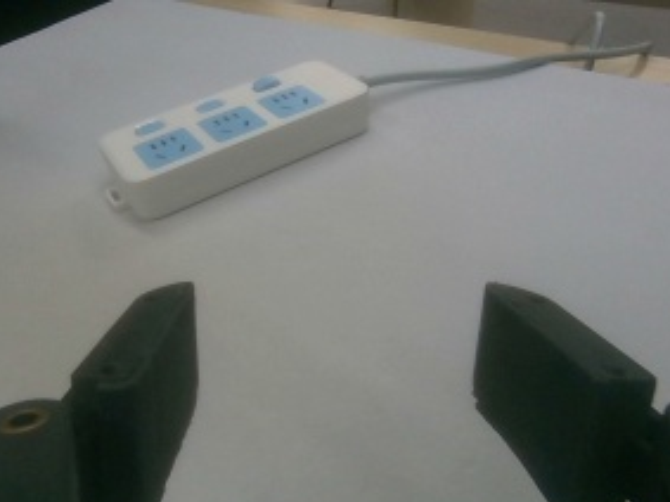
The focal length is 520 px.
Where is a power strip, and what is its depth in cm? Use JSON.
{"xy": [190, 152], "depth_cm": 29.0}
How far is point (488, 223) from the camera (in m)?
0.269
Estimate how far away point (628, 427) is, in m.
0.068
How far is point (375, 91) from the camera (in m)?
0.382
